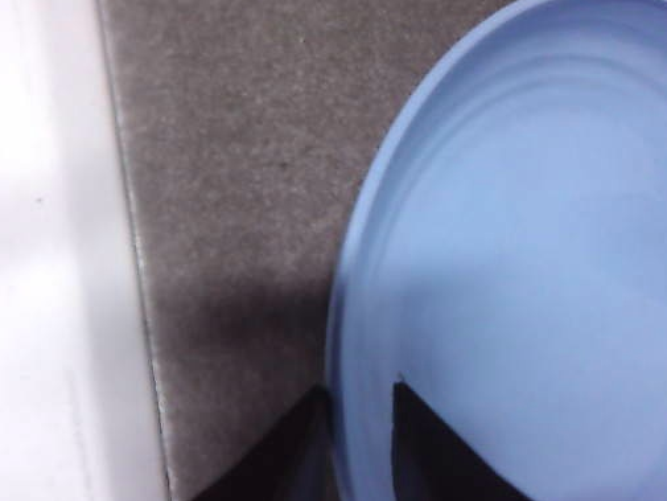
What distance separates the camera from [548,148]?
6.30 inches

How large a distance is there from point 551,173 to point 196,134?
9.4 cm

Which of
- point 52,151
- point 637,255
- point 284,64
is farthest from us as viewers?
point 637,255

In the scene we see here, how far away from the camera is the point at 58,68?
13.6 cm

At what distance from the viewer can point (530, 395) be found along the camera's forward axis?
154 mm

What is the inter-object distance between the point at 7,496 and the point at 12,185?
0.07 meters

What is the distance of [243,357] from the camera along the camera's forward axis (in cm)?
14.9

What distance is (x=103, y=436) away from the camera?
5.42 inches

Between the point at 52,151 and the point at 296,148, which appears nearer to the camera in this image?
the point at 52,151

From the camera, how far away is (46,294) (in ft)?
0.44

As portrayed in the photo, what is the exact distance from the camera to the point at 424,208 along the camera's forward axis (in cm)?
14.4

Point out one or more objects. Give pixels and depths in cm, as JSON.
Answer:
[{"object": "overexposed white strip", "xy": [17, 239], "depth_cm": 13.2}]

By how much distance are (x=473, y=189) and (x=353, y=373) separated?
55 mm

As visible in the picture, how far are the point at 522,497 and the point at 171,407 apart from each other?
9.1cm

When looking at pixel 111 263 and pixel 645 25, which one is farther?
pixel 645 25

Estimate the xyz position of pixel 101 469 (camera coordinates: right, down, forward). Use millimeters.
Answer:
(-53, 50, 137)

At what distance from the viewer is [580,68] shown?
0.16 metres

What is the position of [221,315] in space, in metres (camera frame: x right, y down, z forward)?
(-0.028, 0.016, 0.147)
